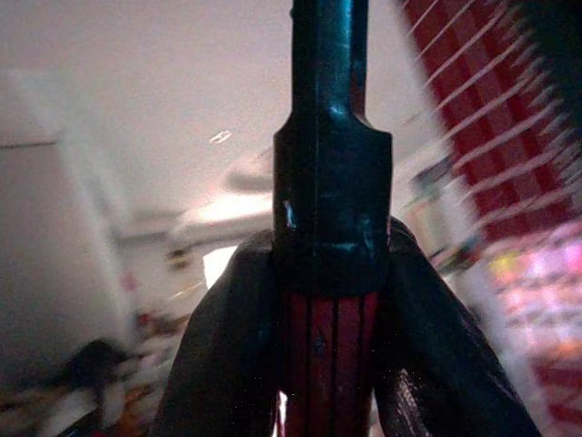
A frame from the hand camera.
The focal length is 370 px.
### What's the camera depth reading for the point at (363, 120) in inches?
About 2.5 inches.

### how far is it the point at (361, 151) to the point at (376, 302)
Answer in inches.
Approximately 1.1 inches.

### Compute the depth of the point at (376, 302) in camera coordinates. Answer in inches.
Depth: 2.6 inches.

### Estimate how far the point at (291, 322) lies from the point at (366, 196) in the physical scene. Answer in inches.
~1.1 inches

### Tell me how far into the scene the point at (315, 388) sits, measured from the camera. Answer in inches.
Its depth is about 2.8 inches.

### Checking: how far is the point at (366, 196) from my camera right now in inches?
I'd estimate 2.4 inches.

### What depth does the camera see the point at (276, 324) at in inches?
It's about 2.4 inches away.

